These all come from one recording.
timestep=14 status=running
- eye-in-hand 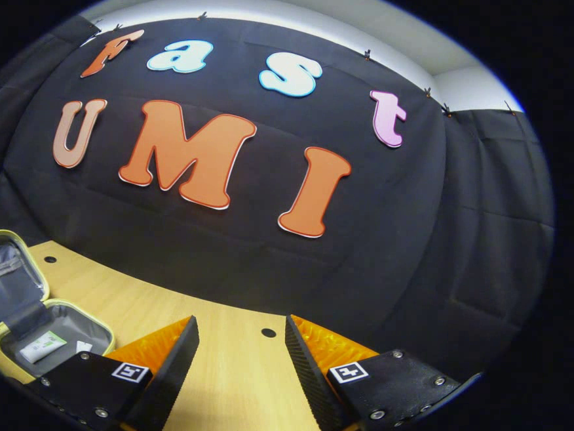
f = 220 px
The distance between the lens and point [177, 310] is 51.2 centimeters.
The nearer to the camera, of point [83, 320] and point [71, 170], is point [83, 320].
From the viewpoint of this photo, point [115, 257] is 52.1 centimeters away.
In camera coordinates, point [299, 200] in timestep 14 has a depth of 61.4 centimeters.
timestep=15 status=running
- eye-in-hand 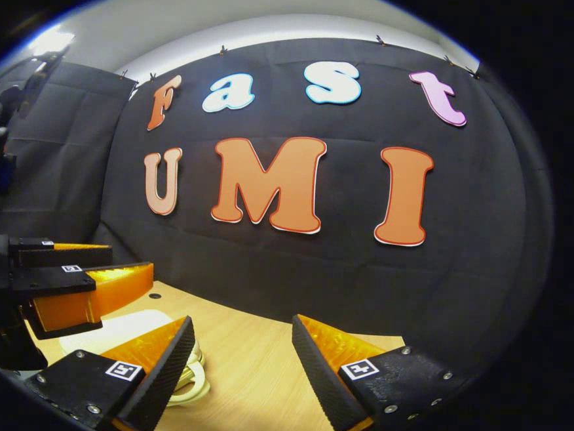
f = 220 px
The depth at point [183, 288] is 73.1 centimeters.
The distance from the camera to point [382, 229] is 52.9 centimeters.
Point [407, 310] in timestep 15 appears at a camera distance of 51.3 centimeters.
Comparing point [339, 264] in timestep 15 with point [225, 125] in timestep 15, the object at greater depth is point [225, 125] in timestep 15.
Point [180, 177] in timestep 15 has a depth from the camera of 70.9 centimeters.
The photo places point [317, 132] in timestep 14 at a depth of 59.7 centimeters.
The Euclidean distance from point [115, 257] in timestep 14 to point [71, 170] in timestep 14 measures 40.3 centimeters.
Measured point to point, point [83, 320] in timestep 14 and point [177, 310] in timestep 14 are 30.6 centimeters apart.
